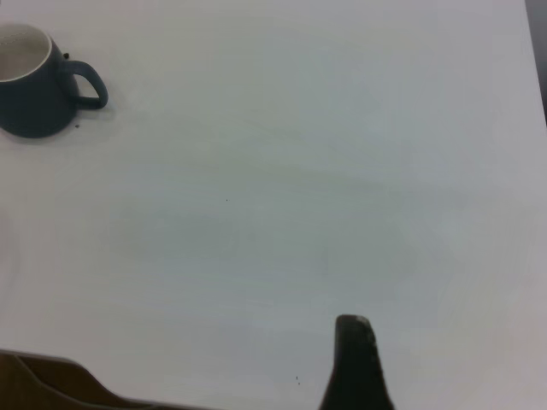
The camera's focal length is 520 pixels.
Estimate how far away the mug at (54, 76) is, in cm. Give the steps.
Physical size ≈ 9.7 cm
Endpoints: (54, 42), (54, 132)
Size in pixels = 132 − 42 = 90 px
Depth = focal length × physical size ÷ size in pixels = 520 × 9.7 ÷ 90 = 56.0 cm
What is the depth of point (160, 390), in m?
0.44
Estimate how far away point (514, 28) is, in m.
0.66
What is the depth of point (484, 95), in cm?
60.6
